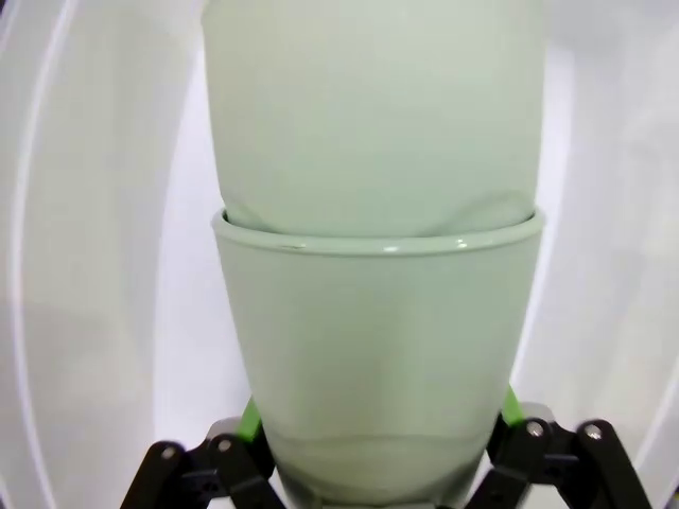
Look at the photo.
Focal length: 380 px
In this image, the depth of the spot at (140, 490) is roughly 7.4 cm.
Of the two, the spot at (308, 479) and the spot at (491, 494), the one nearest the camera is the spot at (491, 494).
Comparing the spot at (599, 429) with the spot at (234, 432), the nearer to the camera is the spot at (599, 429).
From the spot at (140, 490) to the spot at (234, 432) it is 3.4 cm.
